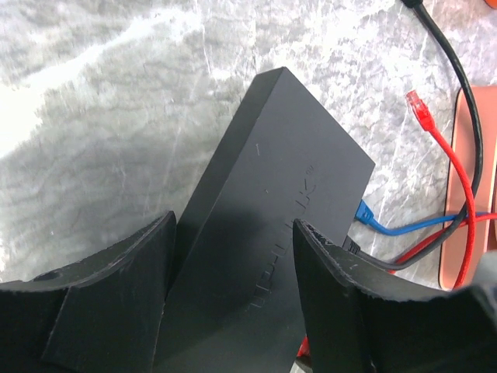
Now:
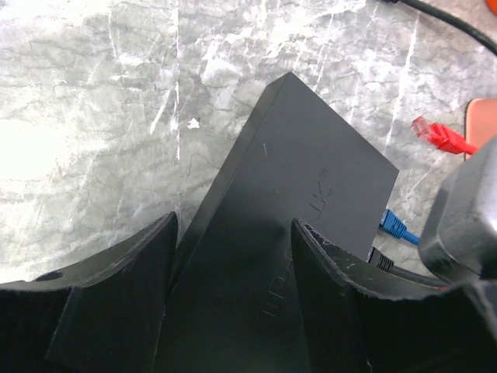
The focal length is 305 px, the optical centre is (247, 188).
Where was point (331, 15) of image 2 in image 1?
[369, 16]
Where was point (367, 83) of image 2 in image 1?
[391, 79]
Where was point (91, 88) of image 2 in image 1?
[192, 105]
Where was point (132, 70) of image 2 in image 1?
[222, 84]
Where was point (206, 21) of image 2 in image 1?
[276, 30]
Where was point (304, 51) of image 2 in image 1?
[348, 53]
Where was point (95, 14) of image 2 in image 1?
[192, 31]
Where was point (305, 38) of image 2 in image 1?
[349, 40]
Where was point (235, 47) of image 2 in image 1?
[298, 55]
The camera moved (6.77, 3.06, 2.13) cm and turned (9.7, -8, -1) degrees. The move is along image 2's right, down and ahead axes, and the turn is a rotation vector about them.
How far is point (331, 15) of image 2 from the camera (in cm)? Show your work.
Match in image 1: (369, 16)
Lens distortion: small
With the camera's turn undone = (369, 16) rotated by (-9.7, 8, 1) degrees = (412, 72)
Disparity in x = 412 - 331 = 81 px
Pixels from centre = 412 - 247 = 165 px
Depth = (focal length * move right - pixels from centre * move ahead) / disparity = (305 * 6.77 - 165 * 2.13) / 81 = (2064.85 - 351.45) / 81 = 1713.4 / 81 = 21.2 cm
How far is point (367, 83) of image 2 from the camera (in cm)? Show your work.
Match in image 1: (391, 79)
Lens distortion: small
With the camera's turn undone = (391, 79) rotated by (-9.7, 8, 1) degrees = (440, 131)
Disparity in x = 440 - 367 = 73 px
Pixels from centre = 440 - 247 = 193 px
Depth = (focal length * move right - pixels from centre * move ahead) / disparity = (305 * 6.77 - 193 * 2.13) / 73 = (2064.85 - 411.09) / 73 = 1653.76 / 73 = 22.7 cm
